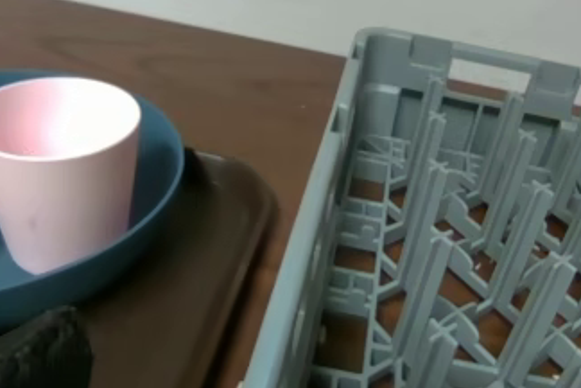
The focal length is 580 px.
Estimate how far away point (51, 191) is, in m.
0.252
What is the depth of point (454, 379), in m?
0.265
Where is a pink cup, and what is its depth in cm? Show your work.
Pixel: (51, 126)
Edges: (37, 80), (99, 250)
Size in the image = √((99 - 37)² + (250 - 80)²) = 181 px
Actual size ≈ 9.2 cm
Depth = focal length × actual size / size in the image = 580 × 9.2 / 181 = 29.5 cm
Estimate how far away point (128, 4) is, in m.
0.608
